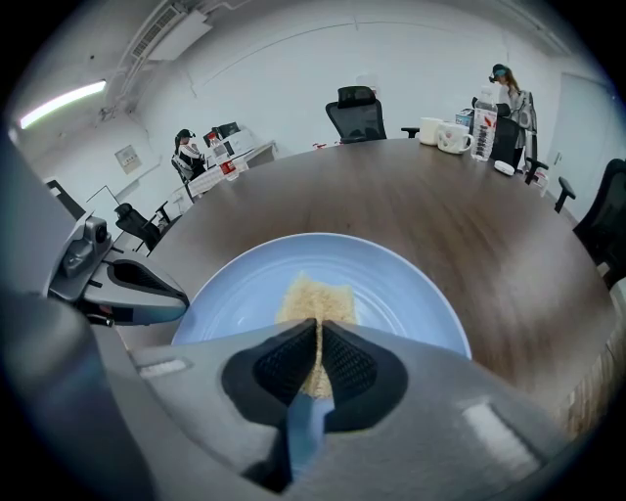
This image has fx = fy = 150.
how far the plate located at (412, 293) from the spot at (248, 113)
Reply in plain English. The plate located at (412, 293) and the spot at (248, 113) sit about 323.1 cm from each other.
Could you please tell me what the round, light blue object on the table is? A plate
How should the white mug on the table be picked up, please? Gently, by its handle
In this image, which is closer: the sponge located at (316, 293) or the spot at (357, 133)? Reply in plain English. Comparing the sponge located at (316, 293) and the spot at (357, 133), the smaller distance from the camera belongs to the sponge located at (316, 293).
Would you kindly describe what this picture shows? A gripper holds a pale yellow, sponge-like piece over a blue plate on a wooden table, with mugs, a bottle, office chairs and people in the background.
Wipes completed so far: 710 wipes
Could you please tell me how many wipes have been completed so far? 710 wipes
